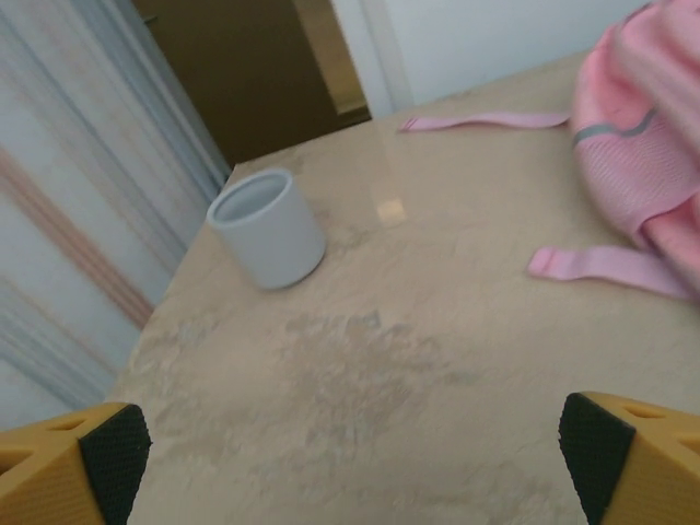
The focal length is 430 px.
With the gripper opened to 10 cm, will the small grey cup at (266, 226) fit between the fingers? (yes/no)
yes
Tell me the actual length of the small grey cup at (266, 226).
It's about 9.6 cm long.
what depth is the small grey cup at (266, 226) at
The camera is 30.4 cm from the small grey cup at (266, 226).
